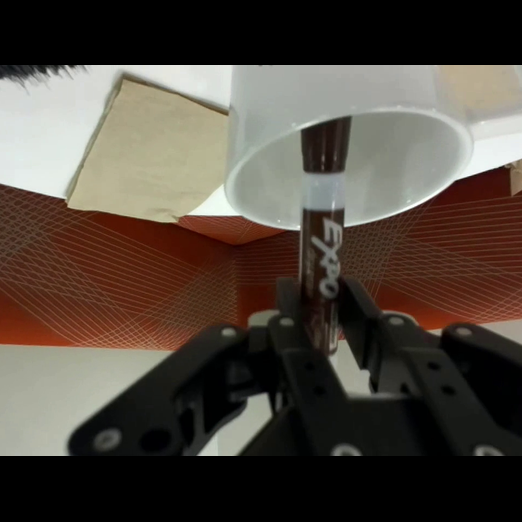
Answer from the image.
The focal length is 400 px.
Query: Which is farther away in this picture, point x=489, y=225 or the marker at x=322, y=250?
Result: Point x=489, y=225.
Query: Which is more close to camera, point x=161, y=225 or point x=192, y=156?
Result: Point x=192, y=156.
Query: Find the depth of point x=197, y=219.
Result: 45.9 inches.
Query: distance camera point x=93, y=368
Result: 47.0 inches.
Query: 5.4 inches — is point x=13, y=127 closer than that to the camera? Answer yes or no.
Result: No.
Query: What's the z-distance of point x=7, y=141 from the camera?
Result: 10.3 inches.
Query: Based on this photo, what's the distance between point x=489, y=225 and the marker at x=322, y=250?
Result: 38.7 inches.
